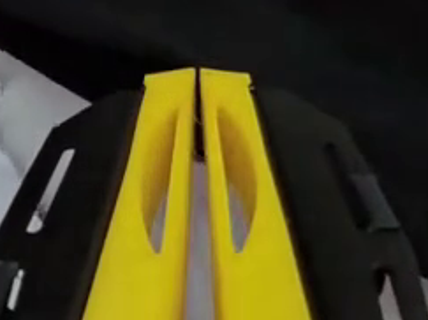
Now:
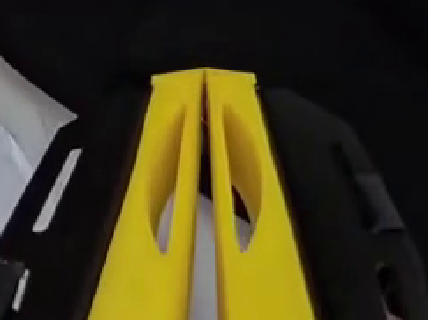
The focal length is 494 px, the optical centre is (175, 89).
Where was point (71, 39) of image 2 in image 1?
out of view
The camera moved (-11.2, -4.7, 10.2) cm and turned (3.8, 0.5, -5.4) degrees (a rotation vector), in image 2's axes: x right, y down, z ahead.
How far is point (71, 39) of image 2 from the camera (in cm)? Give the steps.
Match in image 1: out of view, so can't triangulate
Depth ≈ 46.5 cm
